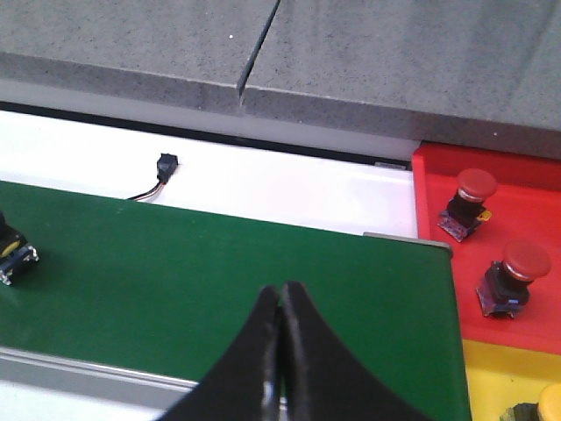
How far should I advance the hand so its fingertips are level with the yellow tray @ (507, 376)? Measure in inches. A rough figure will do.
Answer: 8 inches
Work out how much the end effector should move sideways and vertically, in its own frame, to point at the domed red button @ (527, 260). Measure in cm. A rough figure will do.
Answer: 20 centimetres to the right, 10 centimetres down
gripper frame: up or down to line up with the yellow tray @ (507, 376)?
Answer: down
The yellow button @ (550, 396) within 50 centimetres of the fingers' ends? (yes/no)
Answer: yes
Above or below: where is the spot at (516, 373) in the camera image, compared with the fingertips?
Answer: below
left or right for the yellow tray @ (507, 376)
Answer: right
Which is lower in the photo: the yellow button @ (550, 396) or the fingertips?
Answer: the yellow button @ (550, 396)
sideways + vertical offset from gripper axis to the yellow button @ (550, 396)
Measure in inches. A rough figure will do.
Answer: 7 inches to the right, 6 inches down
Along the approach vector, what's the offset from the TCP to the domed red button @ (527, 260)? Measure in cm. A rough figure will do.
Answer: 23 centimetres
